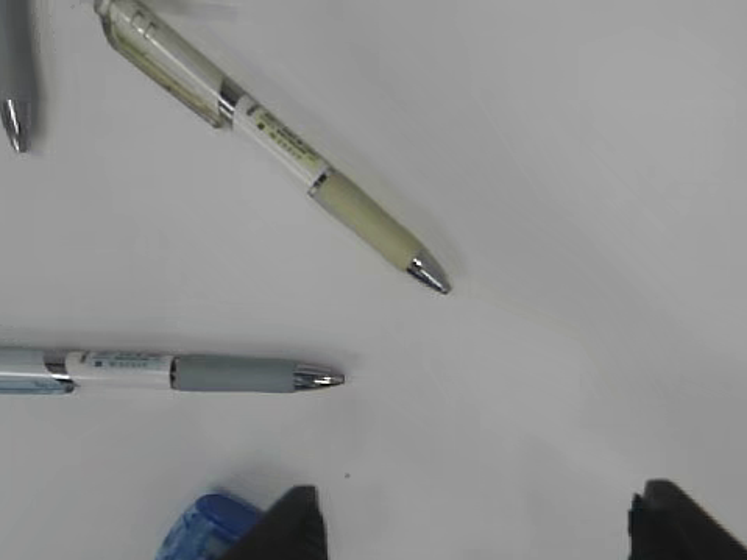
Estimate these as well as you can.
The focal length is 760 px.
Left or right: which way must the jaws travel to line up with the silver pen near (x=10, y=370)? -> left
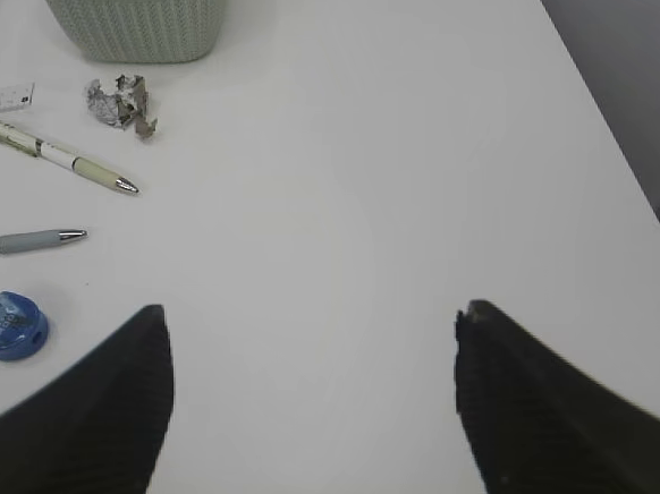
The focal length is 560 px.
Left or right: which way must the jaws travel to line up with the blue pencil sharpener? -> left
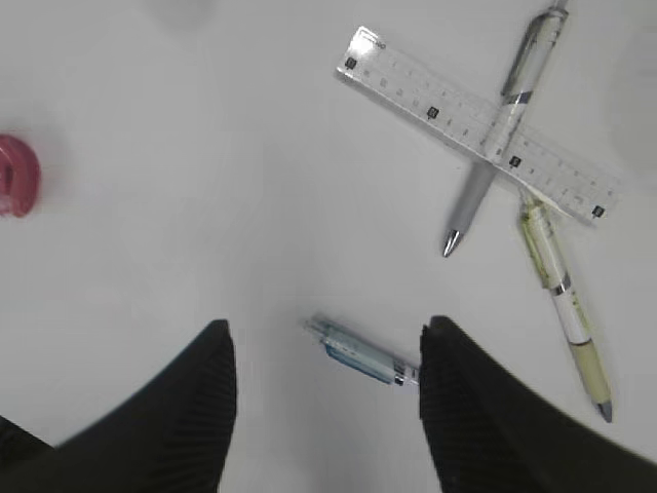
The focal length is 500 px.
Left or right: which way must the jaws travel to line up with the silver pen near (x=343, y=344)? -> right
